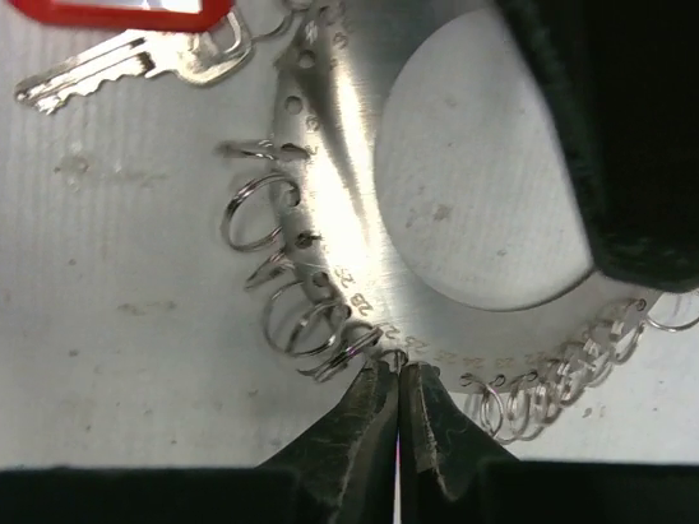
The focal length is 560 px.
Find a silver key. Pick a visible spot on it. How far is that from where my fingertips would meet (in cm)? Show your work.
Where the fingertips would meet: at (396, 373), depth ≈ 14.9 cm
Silver key: at (143, 54), depth ≈ 12.7 cm
Forward = object depth - fingertip depth = 12.7 - 14.9 = -2.2 cm
Right of the fingertips ≈ -5.8 cm
Down from the fingertips ≈ -7.6 cm
Straight-line distance = sqrt(forward^2 + right^2 + down^2) = sqrt((-2.2)^2 + (-5.8)^2 + (-7.6)^2) = 9.8 cm
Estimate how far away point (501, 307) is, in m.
0.174
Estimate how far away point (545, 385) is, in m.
0.187
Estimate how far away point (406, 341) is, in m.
0.167
